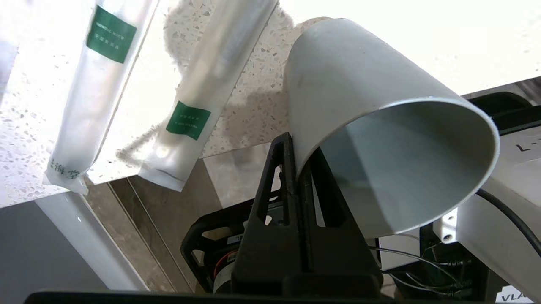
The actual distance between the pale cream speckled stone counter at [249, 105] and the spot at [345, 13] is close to 10 cm.
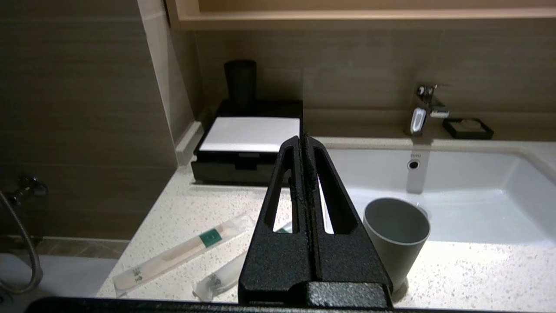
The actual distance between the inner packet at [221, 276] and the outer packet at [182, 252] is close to 9 cm.
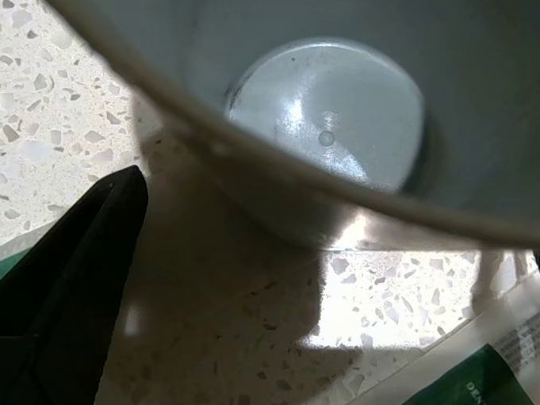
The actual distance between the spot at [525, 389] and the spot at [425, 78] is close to 8 cm.
